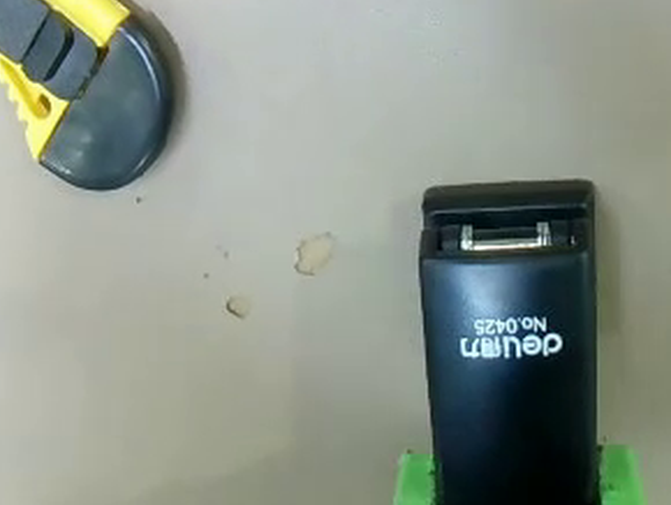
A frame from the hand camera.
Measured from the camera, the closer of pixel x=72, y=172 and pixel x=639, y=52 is pixel x=639, y=52.
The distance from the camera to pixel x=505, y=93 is 152 mm.
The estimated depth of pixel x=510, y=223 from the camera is 128 mm.
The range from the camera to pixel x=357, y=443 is 191 mm.
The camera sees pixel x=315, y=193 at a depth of 168 mm.
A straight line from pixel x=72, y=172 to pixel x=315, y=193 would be 51 mm long.
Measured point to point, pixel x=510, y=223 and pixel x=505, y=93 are 35 mm apart.
